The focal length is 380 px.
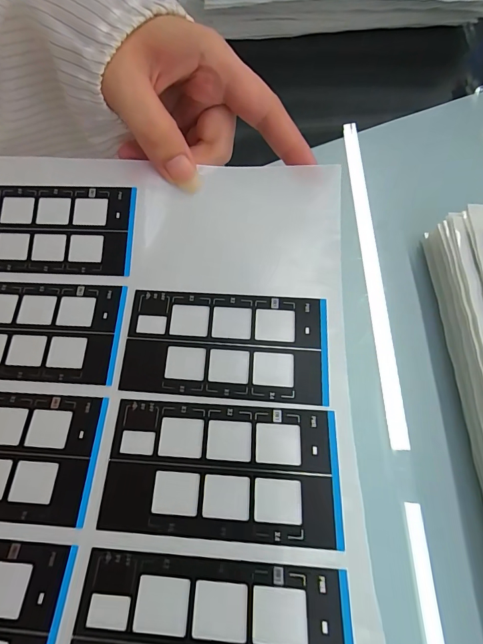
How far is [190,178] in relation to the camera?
17.8cm

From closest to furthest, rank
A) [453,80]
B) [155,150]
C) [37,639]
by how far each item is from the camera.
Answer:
[37,639]
[155,150]
[453,80]

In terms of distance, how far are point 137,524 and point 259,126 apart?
180 mm

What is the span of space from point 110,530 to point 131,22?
0.210 meters

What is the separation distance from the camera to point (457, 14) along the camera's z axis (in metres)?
0.293

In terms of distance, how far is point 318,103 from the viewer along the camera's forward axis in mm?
376

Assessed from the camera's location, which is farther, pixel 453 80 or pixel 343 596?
pixel 453 80

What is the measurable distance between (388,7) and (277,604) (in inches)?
15.91

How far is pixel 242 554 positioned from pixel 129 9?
0.746 feet

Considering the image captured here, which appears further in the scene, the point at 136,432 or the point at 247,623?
the point at 136,432

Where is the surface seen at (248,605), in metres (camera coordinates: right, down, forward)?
(0.001, 0.091, 0.149)

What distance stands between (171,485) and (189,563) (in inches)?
0.98

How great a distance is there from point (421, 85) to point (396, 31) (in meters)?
0.060

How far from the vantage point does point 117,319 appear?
0.179 metres

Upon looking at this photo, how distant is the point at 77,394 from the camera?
0.172 m

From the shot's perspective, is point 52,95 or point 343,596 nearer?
point 343,596

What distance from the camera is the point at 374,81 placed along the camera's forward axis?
35.4 cm

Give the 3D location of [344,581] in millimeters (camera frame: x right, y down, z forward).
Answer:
(34, 84, 151)

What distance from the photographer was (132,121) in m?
0.157

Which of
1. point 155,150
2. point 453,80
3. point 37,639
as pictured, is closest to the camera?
point 37,639

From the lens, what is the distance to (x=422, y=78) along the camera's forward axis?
346mm

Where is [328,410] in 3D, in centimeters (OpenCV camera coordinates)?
(3.5, 3.2, 16.8)

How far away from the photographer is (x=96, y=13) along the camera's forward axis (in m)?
0.142
